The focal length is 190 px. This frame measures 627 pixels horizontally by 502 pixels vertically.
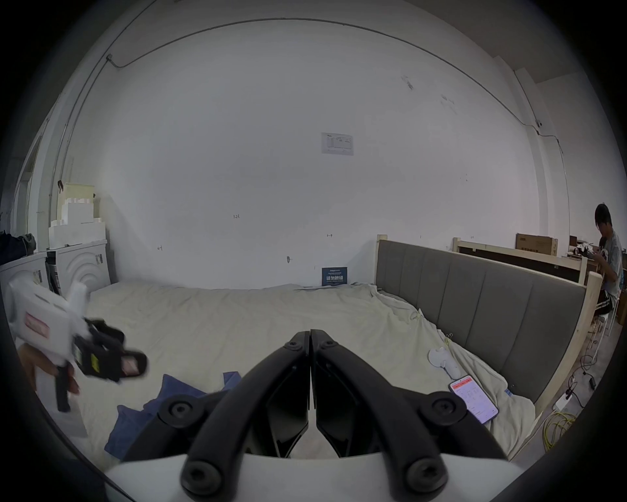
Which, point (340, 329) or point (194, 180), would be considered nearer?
point (340, 329)

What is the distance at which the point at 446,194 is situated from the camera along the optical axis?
4.208ft

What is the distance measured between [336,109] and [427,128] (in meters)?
0.82

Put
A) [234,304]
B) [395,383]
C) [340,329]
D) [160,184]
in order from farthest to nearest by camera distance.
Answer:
[160,184]
[234,304]
[340,329]
[395,383]

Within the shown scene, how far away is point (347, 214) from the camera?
1.22 meters

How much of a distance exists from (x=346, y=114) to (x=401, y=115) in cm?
48.1

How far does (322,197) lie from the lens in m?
1.18

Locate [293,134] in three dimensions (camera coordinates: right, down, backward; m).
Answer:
(-0.134, -0.788, -1.098)

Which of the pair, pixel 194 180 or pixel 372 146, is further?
pixel 372 146

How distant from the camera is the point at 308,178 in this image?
3.795 ft

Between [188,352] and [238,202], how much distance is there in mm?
929

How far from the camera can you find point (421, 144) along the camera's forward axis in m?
1.20

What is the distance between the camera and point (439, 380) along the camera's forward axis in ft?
1.13

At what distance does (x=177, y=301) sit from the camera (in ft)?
2.69

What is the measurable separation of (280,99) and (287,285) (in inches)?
52.39

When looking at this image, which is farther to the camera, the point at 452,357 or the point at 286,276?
the point at 286,276

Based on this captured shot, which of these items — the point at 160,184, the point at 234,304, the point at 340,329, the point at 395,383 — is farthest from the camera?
the point at 160,184

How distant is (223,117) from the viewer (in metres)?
1.01

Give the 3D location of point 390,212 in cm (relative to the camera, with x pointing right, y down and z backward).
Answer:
(55.2, -27.6, -125.1)

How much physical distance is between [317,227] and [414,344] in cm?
89.5

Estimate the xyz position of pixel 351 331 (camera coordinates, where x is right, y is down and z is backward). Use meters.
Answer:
(0.140, 0.296, -0.635)

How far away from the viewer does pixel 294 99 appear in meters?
1.05

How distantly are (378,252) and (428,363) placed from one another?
817mm
